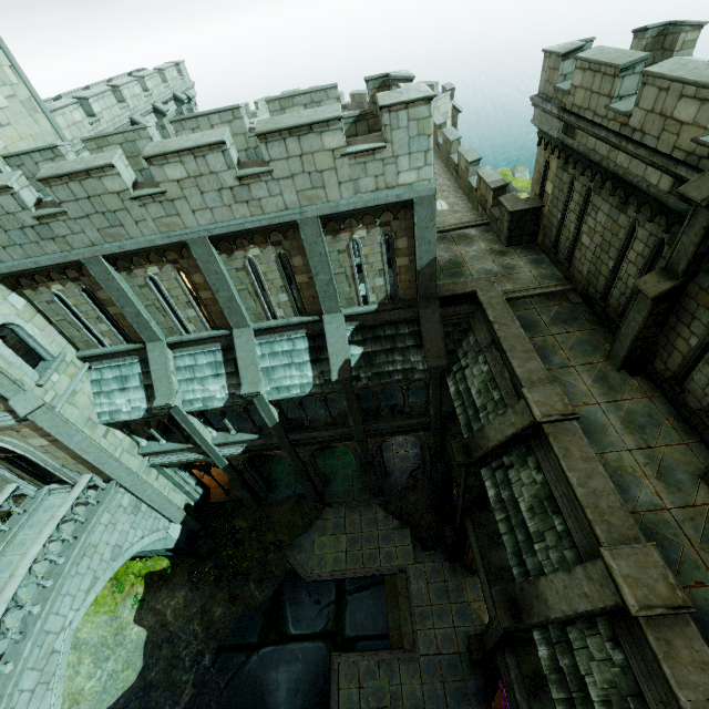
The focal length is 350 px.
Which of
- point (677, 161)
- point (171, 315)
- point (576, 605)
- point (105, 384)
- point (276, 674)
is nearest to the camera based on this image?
point (576, 605)

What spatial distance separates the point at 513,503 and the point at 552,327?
217 inches

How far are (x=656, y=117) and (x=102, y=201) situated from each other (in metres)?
13.0

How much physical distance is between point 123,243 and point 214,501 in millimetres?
14277

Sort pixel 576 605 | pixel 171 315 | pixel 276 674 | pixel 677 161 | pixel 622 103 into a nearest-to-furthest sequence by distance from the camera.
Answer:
pixel 576 605 → pixel 677 161 → pixel 622 103 → pixel 171 315 → pixel 276 674

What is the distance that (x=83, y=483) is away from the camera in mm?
12953

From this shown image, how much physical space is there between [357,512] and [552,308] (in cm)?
1332

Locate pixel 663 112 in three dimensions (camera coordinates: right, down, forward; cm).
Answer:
(637, -500, 732)

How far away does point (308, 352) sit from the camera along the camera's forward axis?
12.7m

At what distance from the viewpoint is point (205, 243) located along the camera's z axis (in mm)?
10016

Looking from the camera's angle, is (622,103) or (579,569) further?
(622,103)

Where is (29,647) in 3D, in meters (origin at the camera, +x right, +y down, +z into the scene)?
(-9.34, 8.41, 10.18)

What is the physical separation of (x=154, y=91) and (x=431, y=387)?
2369 cm

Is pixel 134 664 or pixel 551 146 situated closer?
pixel 551 146

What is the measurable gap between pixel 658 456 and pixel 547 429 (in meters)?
2.41

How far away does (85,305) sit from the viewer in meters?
11.6

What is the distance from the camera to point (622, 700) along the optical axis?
5.77 metres

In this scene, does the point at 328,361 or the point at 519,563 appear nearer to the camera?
the point at 519,563

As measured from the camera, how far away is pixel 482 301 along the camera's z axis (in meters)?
11.3

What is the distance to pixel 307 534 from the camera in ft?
58.5

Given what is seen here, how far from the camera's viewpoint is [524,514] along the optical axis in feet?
27.2

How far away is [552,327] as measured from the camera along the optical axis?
35.9 ft

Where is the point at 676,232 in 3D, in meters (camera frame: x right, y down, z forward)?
(7.00, -2.66, 7.71)
